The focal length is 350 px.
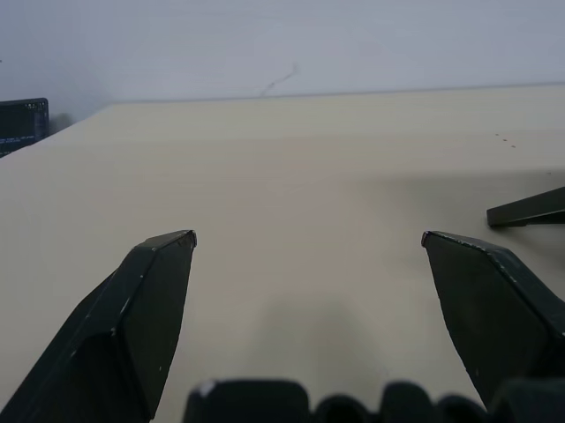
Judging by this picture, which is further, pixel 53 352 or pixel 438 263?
pixel 438 263

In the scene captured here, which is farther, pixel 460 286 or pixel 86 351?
pixel 460 286

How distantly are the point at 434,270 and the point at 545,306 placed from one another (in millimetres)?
36

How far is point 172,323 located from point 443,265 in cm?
7.1

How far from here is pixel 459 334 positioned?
0.084 meters

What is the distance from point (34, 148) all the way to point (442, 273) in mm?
505

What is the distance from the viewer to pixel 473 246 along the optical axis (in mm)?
79

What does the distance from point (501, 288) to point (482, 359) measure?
0.70 inches

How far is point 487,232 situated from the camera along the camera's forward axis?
0.717 feet

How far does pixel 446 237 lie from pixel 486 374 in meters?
0.034

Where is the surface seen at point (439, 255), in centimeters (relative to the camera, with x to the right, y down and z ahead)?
(4.3, 1.2, 9.6)

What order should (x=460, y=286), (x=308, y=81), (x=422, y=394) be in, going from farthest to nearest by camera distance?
(x=308, y=81) → (x=460, y=286) → (x=422, y=394)

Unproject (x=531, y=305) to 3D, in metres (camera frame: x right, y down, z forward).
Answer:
(0.046, 0.017, 0.062)

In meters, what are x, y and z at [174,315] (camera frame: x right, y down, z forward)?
(-0.026, 0.025, 0.084)

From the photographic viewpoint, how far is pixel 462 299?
3.26 inches

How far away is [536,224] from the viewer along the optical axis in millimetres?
218

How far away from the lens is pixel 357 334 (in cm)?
14.5

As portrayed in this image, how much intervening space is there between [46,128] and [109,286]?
0.582 metres

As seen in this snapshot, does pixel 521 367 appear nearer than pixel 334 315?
Yes

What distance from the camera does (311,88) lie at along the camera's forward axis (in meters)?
0.547

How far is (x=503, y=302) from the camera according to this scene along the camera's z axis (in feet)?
0.224

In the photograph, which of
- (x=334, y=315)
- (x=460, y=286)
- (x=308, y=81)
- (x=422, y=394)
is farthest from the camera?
(x=308, y=81)

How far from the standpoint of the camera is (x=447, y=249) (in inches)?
3.59
